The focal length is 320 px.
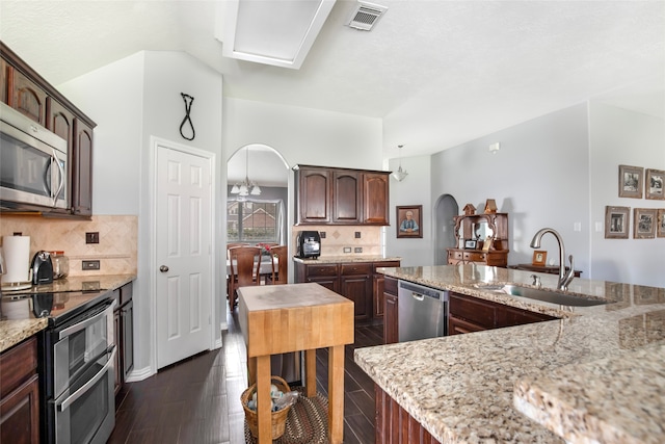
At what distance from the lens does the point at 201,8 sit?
2.43 m

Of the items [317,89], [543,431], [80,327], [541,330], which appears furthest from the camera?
[317,89]

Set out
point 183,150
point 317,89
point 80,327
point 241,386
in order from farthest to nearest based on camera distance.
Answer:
point 317,89
point 183,150
point 241,386
point 80,327

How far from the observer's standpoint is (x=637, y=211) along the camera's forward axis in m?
4.77

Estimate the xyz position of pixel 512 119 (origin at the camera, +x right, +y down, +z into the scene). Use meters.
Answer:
(2.86, -1.63, 5.14)

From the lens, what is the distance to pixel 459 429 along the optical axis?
0.56 m

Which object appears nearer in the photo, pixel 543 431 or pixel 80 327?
pixel 543 431

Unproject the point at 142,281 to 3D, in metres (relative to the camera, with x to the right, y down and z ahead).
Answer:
(-1.63, 0.51, 2.78)

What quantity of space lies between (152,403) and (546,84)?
508 centimetres

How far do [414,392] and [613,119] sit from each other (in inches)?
226

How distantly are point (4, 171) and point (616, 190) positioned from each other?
640 centimetres

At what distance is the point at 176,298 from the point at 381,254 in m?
2.92

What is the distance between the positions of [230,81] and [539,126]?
181 inches

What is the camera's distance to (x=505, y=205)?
221 inches

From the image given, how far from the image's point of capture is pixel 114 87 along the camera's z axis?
2.79 meters

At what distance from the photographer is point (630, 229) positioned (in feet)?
15.4

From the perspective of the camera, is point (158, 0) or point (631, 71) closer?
point (158, 0)

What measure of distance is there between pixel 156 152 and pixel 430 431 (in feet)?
9.96

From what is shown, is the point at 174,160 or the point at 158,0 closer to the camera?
the point at 158,0

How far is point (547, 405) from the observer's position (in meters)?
0.40

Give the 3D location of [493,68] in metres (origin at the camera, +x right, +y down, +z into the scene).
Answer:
(1.70, -1.62, 3.42)

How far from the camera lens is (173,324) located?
3014 millimetres

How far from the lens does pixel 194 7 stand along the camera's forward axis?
2.42 m
